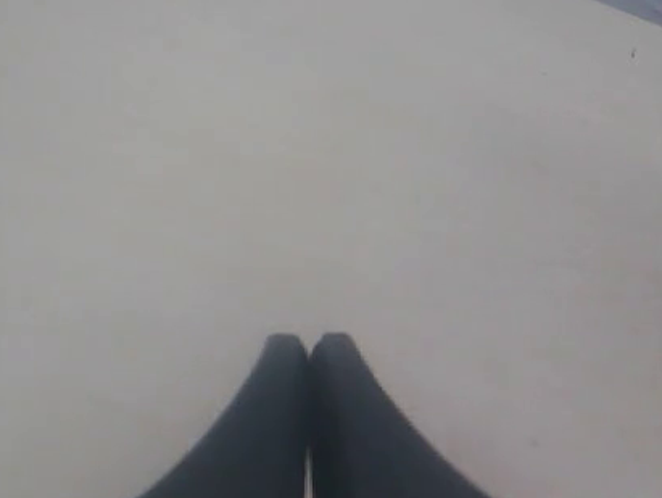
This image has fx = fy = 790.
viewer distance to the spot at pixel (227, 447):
8 cm
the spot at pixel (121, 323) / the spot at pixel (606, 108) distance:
38 cm
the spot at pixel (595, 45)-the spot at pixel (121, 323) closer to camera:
The spot at pixel (121, 323)
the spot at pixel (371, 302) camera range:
34 cm
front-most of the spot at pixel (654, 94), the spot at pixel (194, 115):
The spot at pixel (194, 115)
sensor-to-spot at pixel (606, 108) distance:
53 cm
